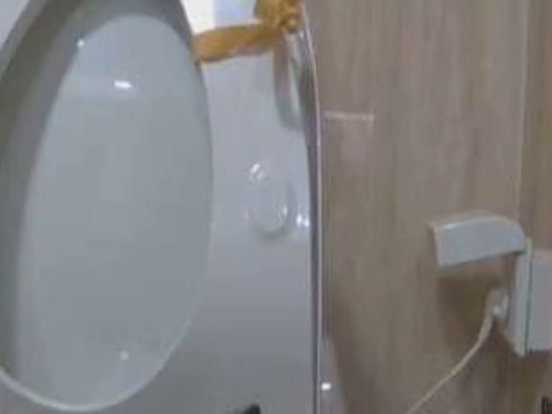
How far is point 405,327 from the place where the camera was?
2.619ft

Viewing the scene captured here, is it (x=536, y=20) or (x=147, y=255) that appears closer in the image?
(x=147, y=255)

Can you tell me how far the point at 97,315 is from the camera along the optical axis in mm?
532

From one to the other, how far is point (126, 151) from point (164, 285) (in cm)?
9.6

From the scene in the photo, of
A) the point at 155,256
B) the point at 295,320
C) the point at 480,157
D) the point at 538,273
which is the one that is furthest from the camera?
the point at 480,157

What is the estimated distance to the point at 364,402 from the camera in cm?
80.1

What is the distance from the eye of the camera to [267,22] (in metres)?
0.48

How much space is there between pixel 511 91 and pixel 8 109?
1.918ft

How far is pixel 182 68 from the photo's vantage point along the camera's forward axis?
548 mm

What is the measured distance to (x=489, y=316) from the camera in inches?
28.06

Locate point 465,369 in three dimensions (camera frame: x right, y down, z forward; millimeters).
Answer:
(266, 171, 779)

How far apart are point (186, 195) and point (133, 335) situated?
10.0 centimetres

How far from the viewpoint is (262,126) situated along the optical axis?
476mm

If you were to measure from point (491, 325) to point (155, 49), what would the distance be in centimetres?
47.1

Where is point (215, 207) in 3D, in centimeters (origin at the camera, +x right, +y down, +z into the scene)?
(-4.4, 0.1, 46.5)

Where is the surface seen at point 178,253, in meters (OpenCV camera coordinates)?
(-0.081, 0.031, 0.528)

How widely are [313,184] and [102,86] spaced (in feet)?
0.70

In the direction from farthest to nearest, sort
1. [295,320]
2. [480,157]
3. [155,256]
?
[480,157] → [155,256] → [295,320]

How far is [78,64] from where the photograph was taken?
55.7cm

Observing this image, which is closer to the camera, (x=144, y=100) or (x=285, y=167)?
(x=285, y=167)

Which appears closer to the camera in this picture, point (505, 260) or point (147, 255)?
point (147, 255)

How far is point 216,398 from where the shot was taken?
0.45 m

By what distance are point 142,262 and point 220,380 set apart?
0.409 ft
